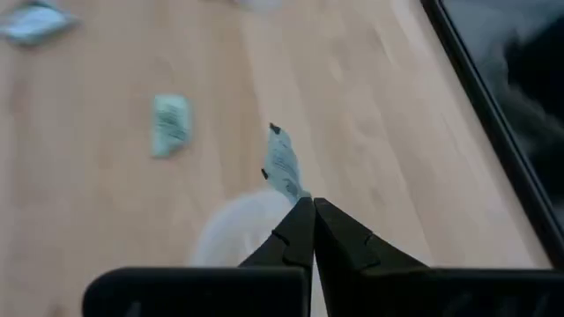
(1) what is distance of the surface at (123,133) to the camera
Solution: 235 mm.
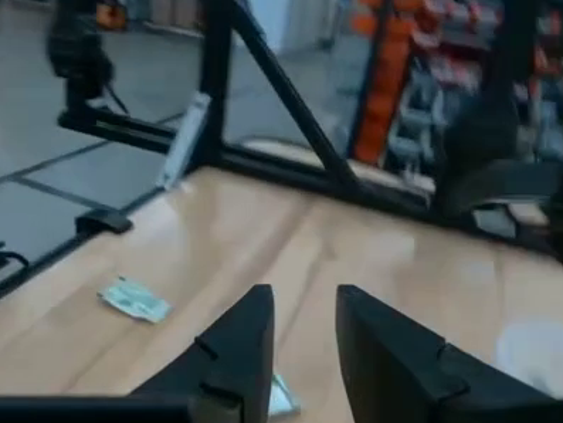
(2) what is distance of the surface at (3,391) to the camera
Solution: 292 mm.
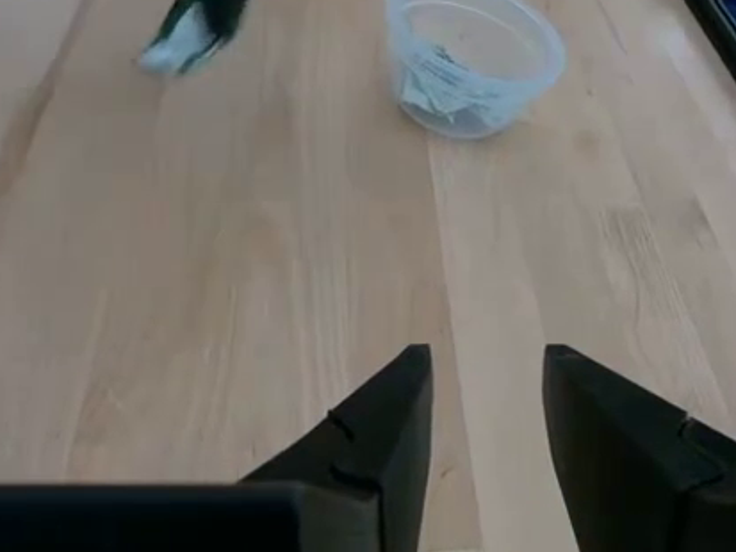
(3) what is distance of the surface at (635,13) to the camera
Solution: 502 mm.
